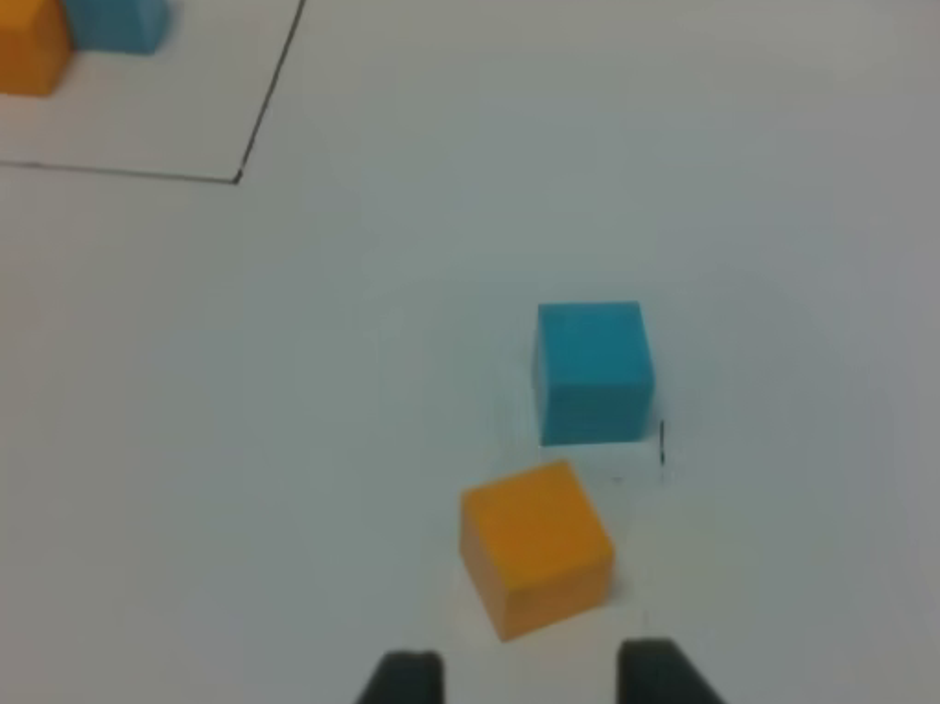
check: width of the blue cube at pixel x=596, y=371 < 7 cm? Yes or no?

yes

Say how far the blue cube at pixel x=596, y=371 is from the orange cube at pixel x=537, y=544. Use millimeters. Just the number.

79

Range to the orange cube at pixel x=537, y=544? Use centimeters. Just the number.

36.9

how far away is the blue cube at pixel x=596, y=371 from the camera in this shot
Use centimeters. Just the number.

41.4

